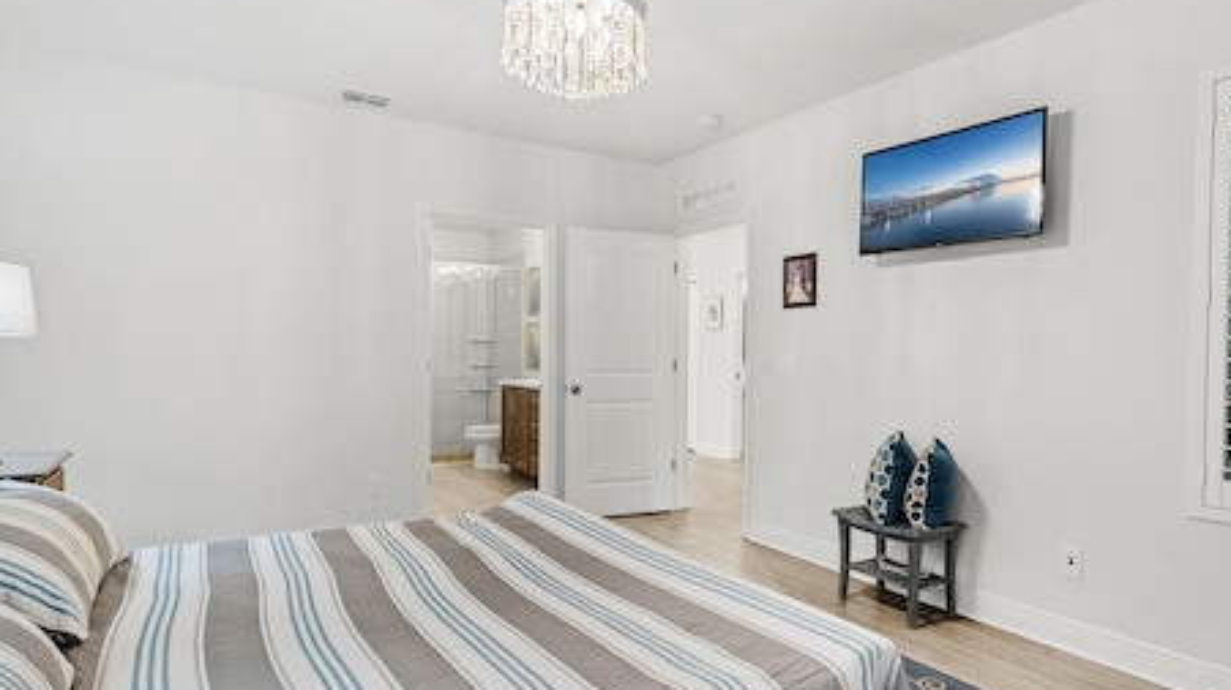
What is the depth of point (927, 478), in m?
3.305
